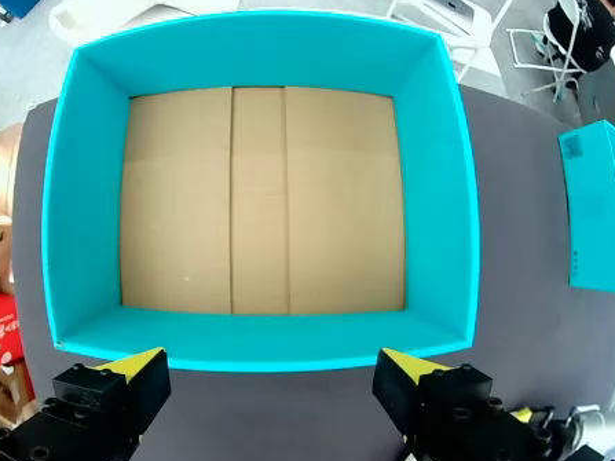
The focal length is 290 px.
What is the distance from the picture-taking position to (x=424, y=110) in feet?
0.92

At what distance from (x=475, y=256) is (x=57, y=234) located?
362mm

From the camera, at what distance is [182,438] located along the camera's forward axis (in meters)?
0.31

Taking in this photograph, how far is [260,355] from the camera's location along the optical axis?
20.6 cm

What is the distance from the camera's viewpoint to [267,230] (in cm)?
33.0

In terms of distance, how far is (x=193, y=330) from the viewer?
0.25 metres

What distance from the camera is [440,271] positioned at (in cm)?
26.9

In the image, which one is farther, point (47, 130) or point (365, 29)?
point (47, 130)

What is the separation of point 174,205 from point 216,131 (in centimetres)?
10.3

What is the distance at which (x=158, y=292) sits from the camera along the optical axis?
0.31 metres

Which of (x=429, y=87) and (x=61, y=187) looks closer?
(x=61, y=187)

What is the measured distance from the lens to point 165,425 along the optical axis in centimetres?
30.5

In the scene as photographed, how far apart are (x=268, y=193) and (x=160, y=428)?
36.3 cm

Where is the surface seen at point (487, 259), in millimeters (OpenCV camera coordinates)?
(270, 39, 373)

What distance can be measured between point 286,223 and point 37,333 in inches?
16.79

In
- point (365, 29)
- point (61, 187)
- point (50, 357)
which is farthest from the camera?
point (50, 357)

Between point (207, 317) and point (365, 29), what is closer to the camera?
point (365, 29)

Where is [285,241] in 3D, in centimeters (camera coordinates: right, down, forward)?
(-2.5, 1.3, 33.2)

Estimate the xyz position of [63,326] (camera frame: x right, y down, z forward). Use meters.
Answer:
(-0.214, 0.085, 0.181)

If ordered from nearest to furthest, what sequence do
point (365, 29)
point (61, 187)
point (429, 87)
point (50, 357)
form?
point (61, 187), point (365, 29), point (429, 87), point (50, 357)

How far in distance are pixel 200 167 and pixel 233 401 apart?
0.30m

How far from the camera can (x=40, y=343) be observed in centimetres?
28.3

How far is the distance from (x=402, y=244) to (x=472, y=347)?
20.7 centimetres
